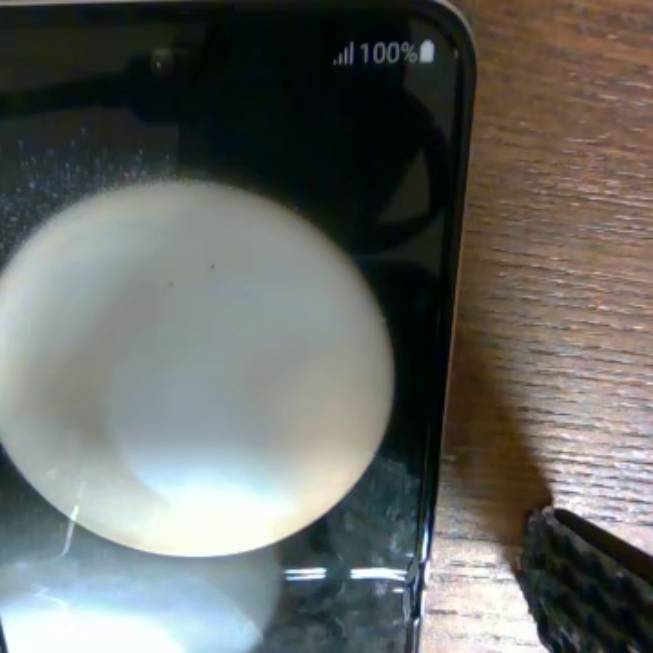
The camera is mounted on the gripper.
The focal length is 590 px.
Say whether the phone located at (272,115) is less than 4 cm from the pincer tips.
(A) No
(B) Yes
(A) No
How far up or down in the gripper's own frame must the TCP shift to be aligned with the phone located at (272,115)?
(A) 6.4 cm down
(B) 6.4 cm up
(B) 6.4 cm up
